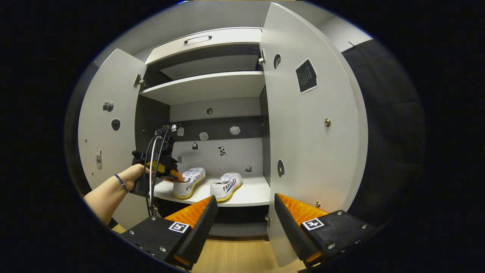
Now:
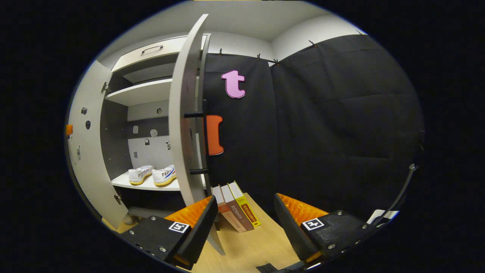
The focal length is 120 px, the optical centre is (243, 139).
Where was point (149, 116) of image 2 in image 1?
[197, 117]
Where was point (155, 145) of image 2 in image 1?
[206, 150]
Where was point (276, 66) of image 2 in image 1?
hidden
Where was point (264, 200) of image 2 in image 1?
hidden
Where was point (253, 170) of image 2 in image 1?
hidden
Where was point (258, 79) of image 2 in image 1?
hidden
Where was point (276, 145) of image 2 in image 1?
hidden
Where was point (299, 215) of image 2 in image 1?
on the gripper
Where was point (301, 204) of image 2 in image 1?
on the gripper
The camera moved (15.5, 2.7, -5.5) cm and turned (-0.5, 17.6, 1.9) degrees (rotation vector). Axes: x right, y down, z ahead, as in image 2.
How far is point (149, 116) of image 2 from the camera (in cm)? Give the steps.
In image 1: (197, 117)
Lens distortion: too large to triangulate
Estimated depth: about 53.4 cm
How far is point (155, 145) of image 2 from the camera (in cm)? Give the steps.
In image 1: (206, 150)
Lens distortion: too large to triangulate
Estimated depth: about 56.1 cm
